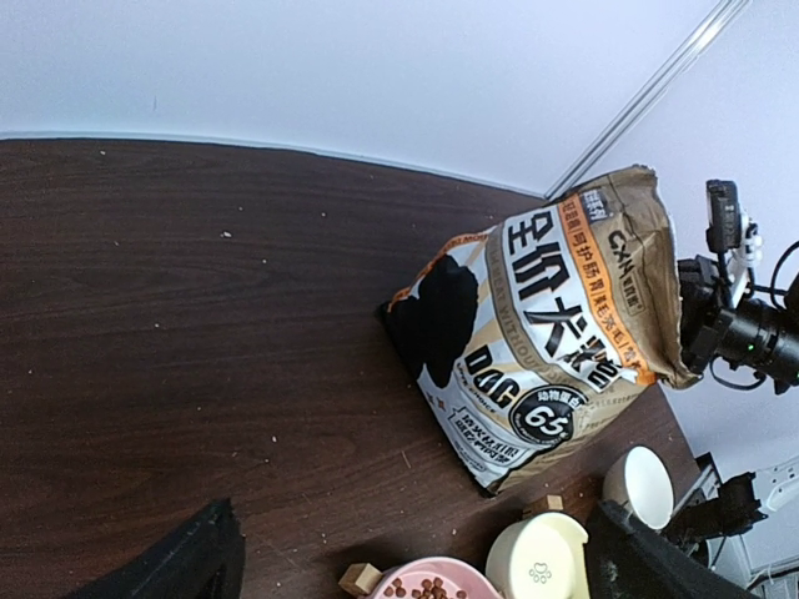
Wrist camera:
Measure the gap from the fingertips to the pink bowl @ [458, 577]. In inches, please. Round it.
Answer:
Around 11 inches, I'd say.
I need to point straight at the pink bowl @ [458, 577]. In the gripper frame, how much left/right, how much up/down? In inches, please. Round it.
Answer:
You'd move 2 inches right and 10 inches down.
